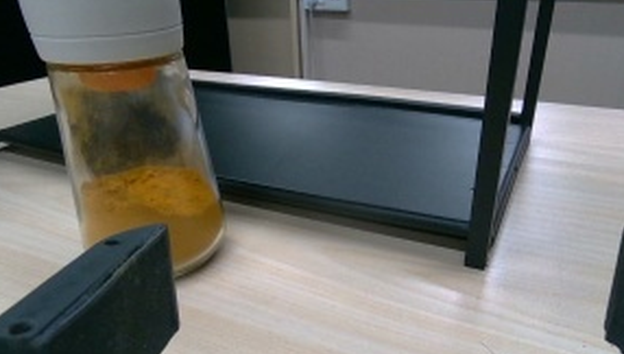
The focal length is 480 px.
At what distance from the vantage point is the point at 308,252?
31.3 centimetres

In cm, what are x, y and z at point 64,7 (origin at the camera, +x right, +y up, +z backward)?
(-10.9, 7.5, -22.4)

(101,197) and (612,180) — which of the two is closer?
(101,197)

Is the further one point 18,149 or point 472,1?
point 472,1

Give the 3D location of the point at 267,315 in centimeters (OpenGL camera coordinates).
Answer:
(-2.4, -7.6, -25.7)

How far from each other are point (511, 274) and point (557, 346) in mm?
62

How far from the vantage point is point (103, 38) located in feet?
0.766

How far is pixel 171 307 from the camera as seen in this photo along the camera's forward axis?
0.095 metres

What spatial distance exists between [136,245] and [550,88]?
1497mm

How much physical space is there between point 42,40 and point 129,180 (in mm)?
76

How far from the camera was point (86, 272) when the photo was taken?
2.96 inches

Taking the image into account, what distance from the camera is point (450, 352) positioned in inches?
8.83

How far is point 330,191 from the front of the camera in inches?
14.73

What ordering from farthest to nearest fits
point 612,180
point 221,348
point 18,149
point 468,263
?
point 18,149, point 612,180, point 468,263, point 221,348

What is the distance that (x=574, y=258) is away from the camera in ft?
0.957

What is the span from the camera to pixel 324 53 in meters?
1.698

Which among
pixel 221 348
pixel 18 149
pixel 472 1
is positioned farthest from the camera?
pixel 472 1

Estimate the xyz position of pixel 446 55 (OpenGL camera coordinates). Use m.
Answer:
(0.415, 0.372, -1.464)

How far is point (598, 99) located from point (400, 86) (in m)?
0.598

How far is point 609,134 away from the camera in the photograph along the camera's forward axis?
50.4cm

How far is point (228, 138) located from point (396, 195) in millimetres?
207

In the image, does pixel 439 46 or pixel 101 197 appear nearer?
pixel 101 197

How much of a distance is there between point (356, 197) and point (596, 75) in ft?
4.046
